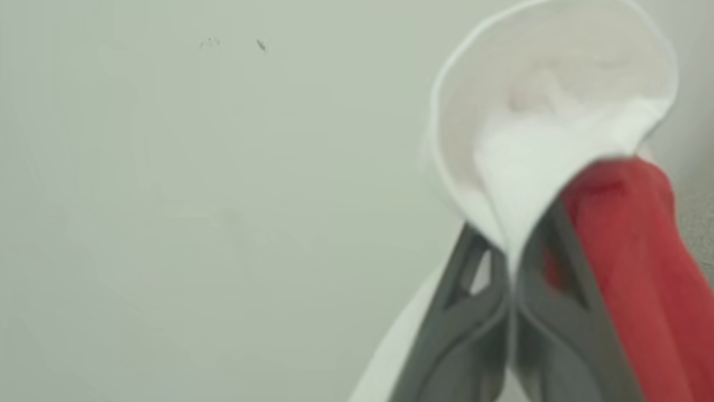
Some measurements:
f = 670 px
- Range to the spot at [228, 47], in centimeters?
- roughly 51.5cm
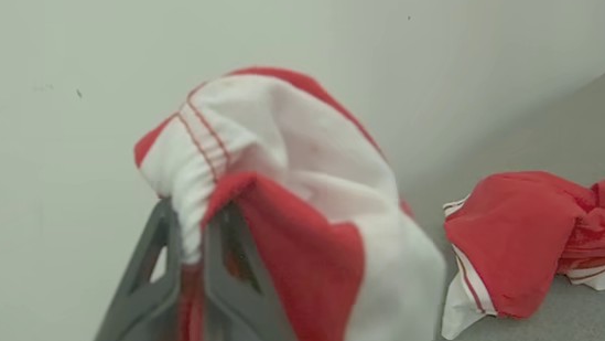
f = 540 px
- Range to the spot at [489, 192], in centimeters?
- roughly 57.8cm
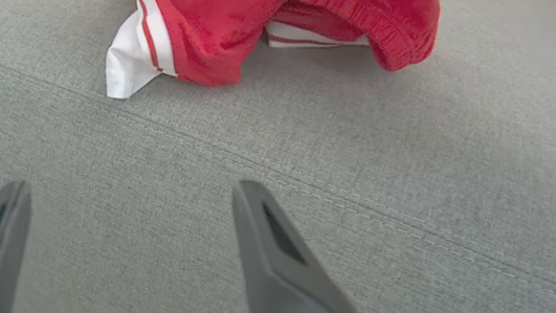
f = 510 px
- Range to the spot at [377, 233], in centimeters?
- roughly 29.7cm
